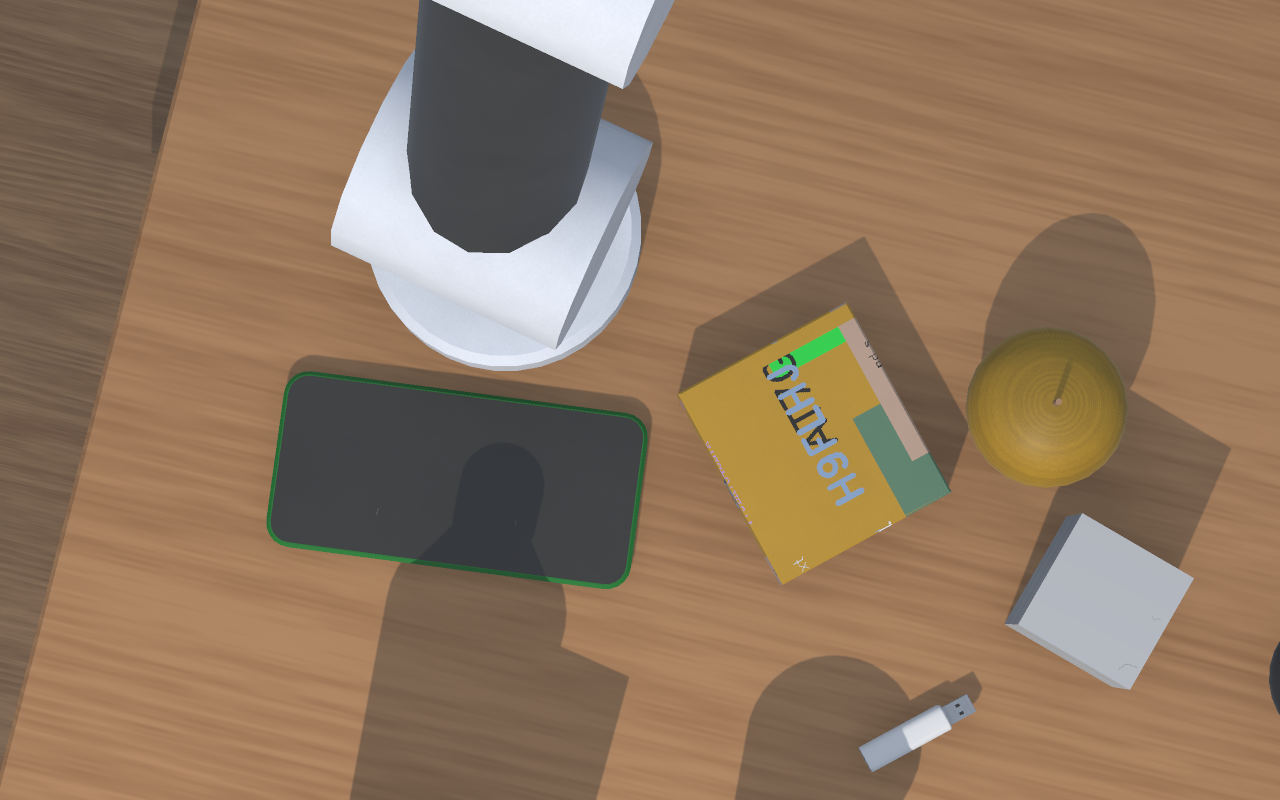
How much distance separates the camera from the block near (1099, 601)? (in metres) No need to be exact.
1.4
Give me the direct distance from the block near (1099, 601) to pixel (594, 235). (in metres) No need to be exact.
0.3
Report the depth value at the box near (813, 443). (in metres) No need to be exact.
1.4
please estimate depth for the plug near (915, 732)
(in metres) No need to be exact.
1.4
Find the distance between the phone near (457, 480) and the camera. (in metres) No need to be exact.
1.4
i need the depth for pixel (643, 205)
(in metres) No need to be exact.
1.4
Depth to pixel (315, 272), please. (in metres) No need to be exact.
1.4
